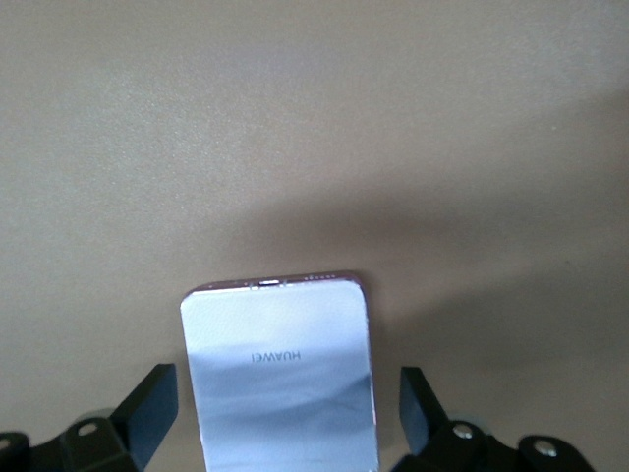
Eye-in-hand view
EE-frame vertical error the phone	Up: 2 centimetres
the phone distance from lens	15 centimetres
